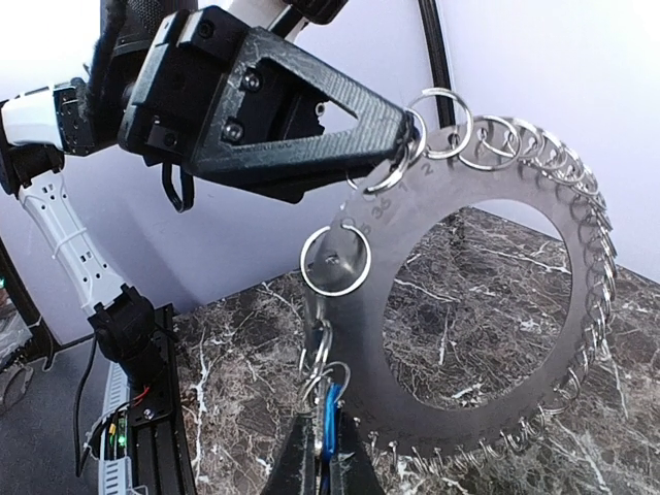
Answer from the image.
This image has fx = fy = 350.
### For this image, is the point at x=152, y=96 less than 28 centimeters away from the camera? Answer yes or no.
Yes

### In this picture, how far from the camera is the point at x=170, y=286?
Around 66.0 centimeters

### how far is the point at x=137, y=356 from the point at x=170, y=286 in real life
Around 24.7 centimeters

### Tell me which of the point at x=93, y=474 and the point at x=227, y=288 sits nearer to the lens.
The point at x=93, y=474

